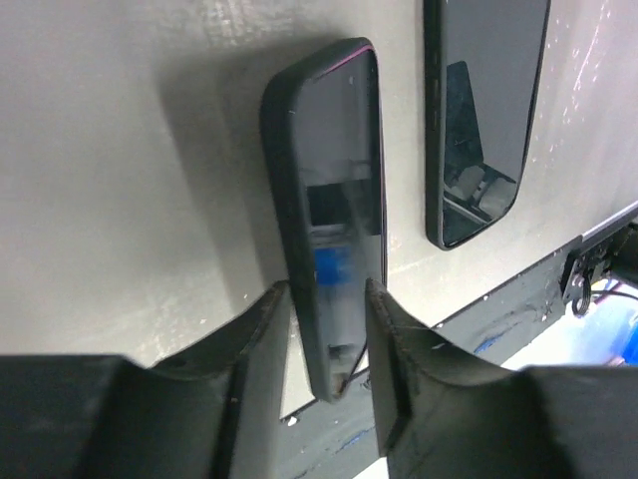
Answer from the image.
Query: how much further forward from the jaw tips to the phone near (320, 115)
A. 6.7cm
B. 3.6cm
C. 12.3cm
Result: B
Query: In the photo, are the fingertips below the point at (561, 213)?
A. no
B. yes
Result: B
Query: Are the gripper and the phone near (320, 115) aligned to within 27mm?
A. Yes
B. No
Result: B
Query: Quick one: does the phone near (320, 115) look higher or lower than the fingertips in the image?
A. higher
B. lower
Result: A
